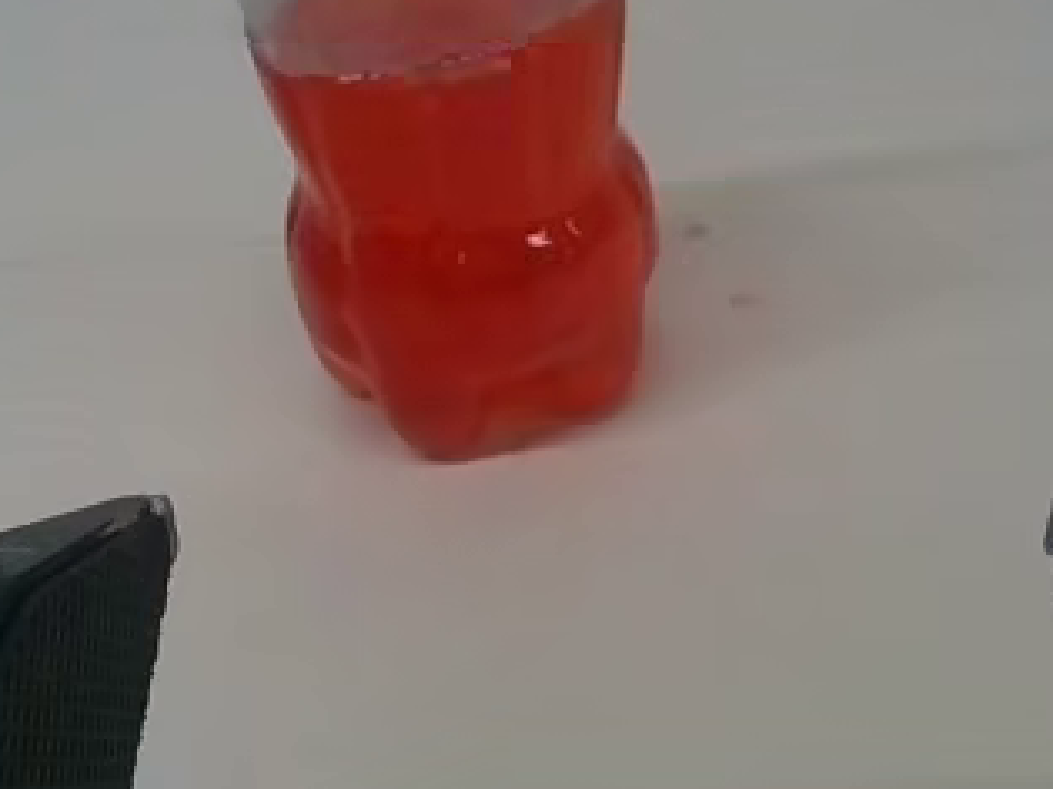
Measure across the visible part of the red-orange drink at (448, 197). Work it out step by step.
Physical span ~ 6.0 cm
Edges: (288, 225), (641, 165)
Span in pixels = sqrt((641 - 288)**2 + (225 - 165)**2) = 358 px
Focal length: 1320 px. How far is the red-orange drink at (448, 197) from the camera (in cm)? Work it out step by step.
Depth = focal length * physical span / span in pixels = 1320 * 6.0 / 358 = 22.1 cm
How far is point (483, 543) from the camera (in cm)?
21.6
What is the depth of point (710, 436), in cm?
23.1
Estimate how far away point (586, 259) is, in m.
0.21
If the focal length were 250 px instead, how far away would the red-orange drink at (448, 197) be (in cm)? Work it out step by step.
Depth = focal length * physical span / span in pixels = 250 * 6.0 / 358 = 4.2 cm
